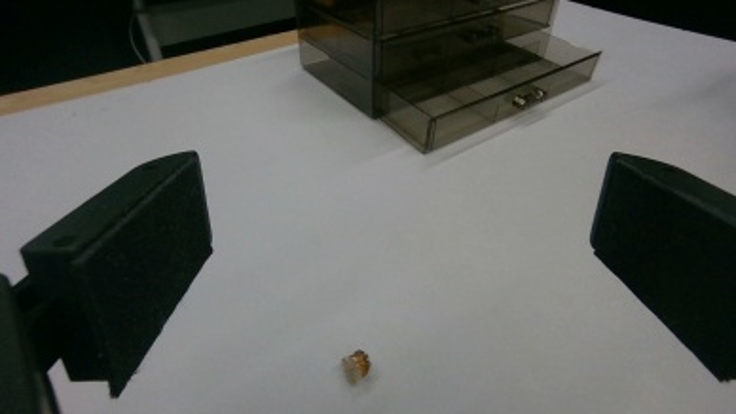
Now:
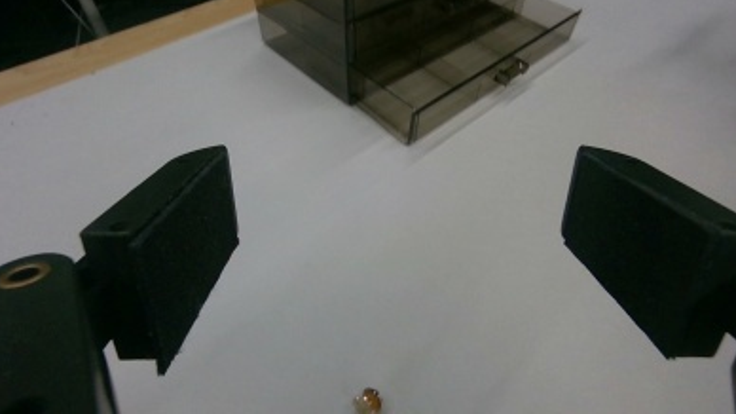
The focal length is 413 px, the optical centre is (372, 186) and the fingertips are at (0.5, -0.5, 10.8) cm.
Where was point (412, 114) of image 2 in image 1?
[429, 121]
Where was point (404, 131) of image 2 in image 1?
[422, 141]
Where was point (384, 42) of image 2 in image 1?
[411, 67]
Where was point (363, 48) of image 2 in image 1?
[391, 70]
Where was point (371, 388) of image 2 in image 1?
[362, 351]
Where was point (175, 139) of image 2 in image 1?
[197, 139]
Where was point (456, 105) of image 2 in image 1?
[474, 125]
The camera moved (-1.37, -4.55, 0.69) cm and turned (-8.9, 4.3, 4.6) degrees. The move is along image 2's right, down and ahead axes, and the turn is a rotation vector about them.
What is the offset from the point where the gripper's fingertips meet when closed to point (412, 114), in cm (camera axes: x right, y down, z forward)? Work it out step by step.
Match in image 1: (429, 121)
Lens distortion: small
With the camera's turn undone = (429, 121) rotated by (8.9, -4.3, -4.6) degrees = (391, 50)
Parallax in y = 50 - 114 = -64 px
Pixels from centre = 50 - 186 = -136 px
Depth = (focal length * move down - pixels from centre * move ahead) / parallax = (413 * (-4.55) - (-136) * 0.69) / (-64) = (-1879.15 - (-93.84)) / (-64) = -1785.31 / (-64) = 27.9 cm
Right of the camera = (x - centre x) * depth / focal length = (412 - 372) * 27.9 / 413 = 2.7 cm
Down from the camera = (y - centre y) * depth / focal length = (114 - 186) * 27.9 / 413 = -4.9 cm
From the fingertips = (right, down, depth) - fingertips = (2.7, -4.9, 27.9) - (0.5, -0.5, 10.8) = (2.2, -4.4, 17.1) cm
If I closed now, would that point be between the fingertips? no
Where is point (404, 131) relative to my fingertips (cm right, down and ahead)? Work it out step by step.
Match in image 1: (422, 141)
Lens distortion: small
With the camera's turn undone = (422, 141) rotated by (8.9, -4.3, -4.6) degrees = (385, 72)
Parallax in y = 72 - 131 = -59 px
Pixels from centre = 72 - 186 = -114 px
Depth = (focal length * move down - pixels from centre * move ahead) / parallax = (413 * (-4.55) - (-114) * 0.69) / (-59) = (-1879.15 - (-78.66)) / (-59) = -1800.49 / (-59) = 30.5 cm
Right of the camera = (x - centre x) * depth / focal length = (404 - 372) * 30.5 / 413 = 2.4 cm
Down from the camera = (y - centre y) * depth / focal length = (131 - 186) * 30.5 / 413 = -4.1 cm
From the fingertips = (right, down, depth) - fingertips = (2.4, -4.1, 30.5) - (0.5, -0.5, 10.8) = (1.9, -3.6, 19.7) cm
If I closed now, would that point be between the fingertips? no
